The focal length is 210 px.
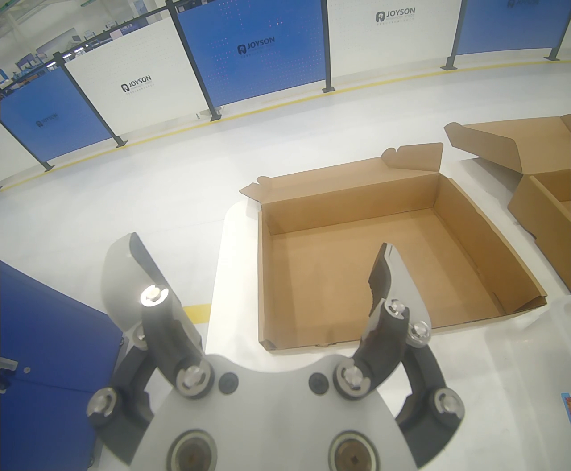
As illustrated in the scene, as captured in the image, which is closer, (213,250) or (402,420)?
(402,420)

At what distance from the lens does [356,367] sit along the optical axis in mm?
62

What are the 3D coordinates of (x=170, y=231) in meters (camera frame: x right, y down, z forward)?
(-0.803, -0.032, 1.602)

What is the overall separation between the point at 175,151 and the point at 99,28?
1.659 meters

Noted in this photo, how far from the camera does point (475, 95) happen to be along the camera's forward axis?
1987 millimetres

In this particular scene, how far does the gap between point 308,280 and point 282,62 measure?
3019 mm

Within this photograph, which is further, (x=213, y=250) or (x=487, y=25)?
(x=487, y=25)

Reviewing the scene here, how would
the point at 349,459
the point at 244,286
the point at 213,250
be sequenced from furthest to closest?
the point at 213,250 > the point at 244,286 > the point at 349,459

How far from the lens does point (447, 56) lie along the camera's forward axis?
2406mm

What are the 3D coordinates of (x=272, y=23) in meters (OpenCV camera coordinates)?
(-0.047, -2.267, 2.150)

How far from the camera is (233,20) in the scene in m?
2.111

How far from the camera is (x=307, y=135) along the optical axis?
210.5 centimetres

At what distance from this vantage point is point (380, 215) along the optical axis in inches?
15.34

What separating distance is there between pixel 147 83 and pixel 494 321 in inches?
142.62

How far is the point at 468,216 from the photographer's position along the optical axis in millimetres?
299

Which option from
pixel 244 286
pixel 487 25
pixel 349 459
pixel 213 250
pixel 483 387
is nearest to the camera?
pixel 349 459

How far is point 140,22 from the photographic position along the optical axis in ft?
6.908

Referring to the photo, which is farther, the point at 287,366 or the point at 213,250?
the point at 213,250

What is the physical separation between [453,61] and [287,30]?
2.073m

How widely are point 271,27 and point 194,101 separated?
1286 millimetres

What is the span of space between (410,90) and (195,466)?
3183 mm

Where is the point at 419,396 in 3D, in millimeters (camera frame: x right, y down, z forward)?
(47, 53, 66)

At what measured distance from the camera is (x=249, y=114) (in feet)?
9.019
